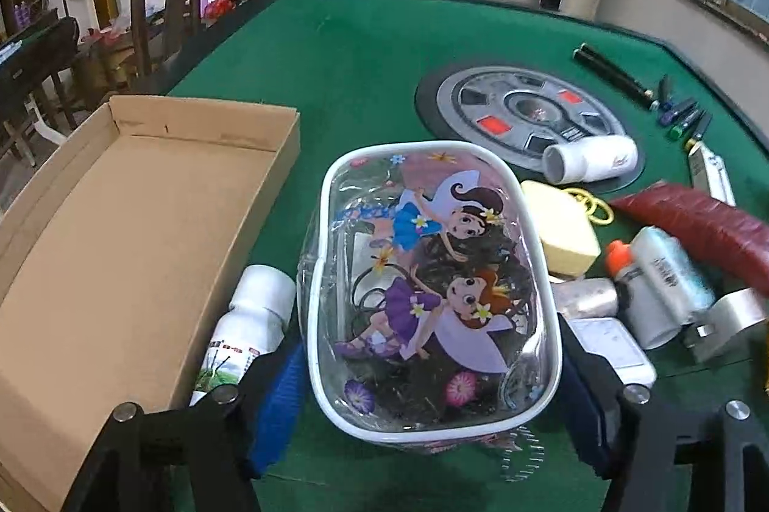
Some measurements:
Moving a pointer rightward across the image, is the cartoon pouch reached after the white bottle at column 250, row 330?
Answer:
Yes
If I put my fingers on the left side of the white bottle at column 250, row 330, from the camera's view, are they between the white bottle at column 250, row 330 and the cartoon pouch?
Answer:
No
